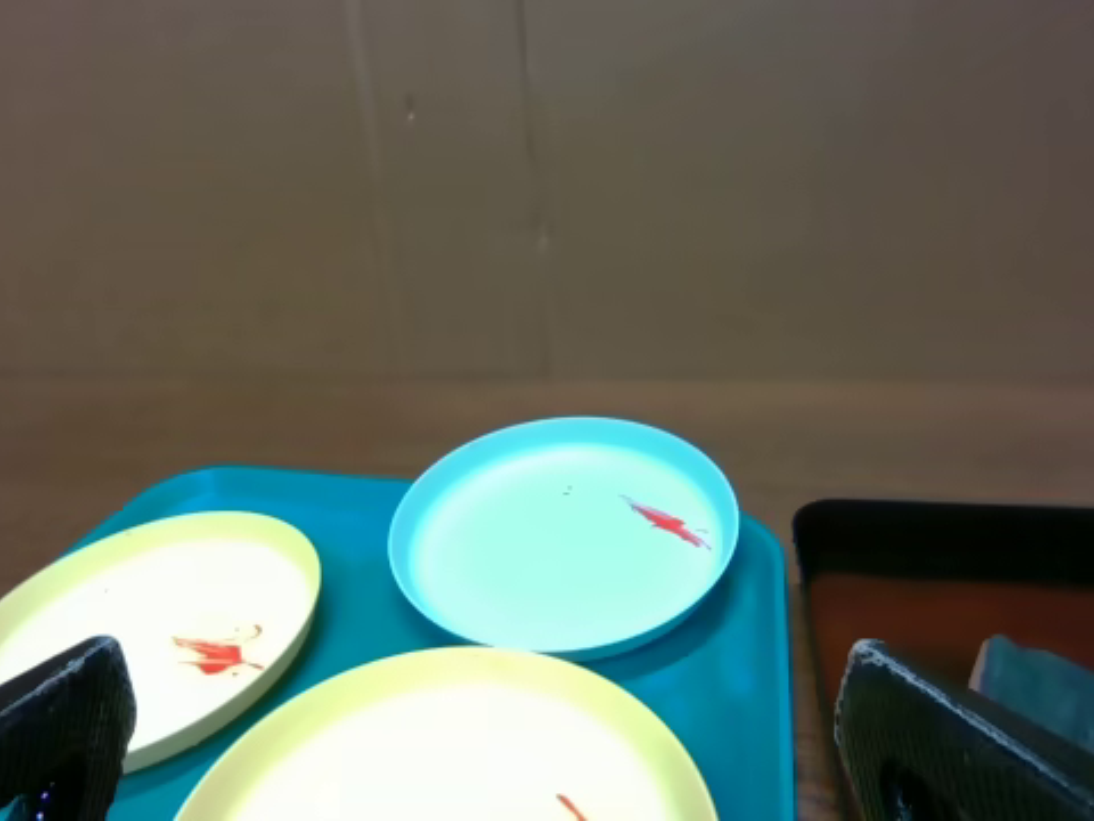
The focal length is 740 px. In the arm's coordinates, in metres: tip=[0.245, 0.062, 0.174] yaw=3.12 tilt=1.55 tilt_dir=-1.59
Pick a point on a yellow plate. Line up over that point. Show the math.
Yellow plate: at (466, 733)
Going straight down, the gripper lands: below the picture
Offset right in the picture ≈ -0.028 m
Offset up in the picture ≈ 0.143 m
Picture right, in the arm's axes = (cos(yaw), sin(yaw)) = (cos(3.12), sin(3.12)) = (-1.000, 0.022)
Picture up, in the arm's axes = (-sin(yaw), cos(yaw)) = (-0.022, -1.000)
Move = offset right · picture right + offset up · picture up = -0.028 · (-1.000, 0.022) + 0.143 · (-0.022, -1.000) = (0.025, -0.144) m
New position = tip + move = (0.245, 0.062) + (0.025, -0.144) = (0.270, -0.082) m
Length of the move = √(0.025² + (-0.144)²) = 0.146 m
Lined up already (within 0.02 m)? 0.146 ≥ 0.02, so no
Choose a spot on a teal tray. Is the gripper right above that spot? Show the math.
Teal tray: at (707, 673)
Going straight down, the gripper lands: below the picture
Offset right in the picture ≈ 0.077 m
Offset up in the picture ≈ 0.172 m
Picture right, in the arm's axes = (cos(yaw), sin(yaw)) = (cos(3.12), sin(3.12)) = (-1.000, 0.022)
Picture up, in the arm's axes = (-sin(yaw), cos(yaw)) = (-0.022, -1.000)
Move = offset right · picture right + offset up · picture up = 0.077 · (-1.000, 0.022) + 0.172 · (-0.022, -1.000) = (-0.081, -0.170) m
New position = tip + move = (0.245, 0.062) + (-0.081, -0.170) = (0.164, -0.108) m
Length of the move = √((-0.081)² + (-0.170)²) = 0.188 m
Lined up (within 0.02 m)? 0.188 ≥ 0.02, so no
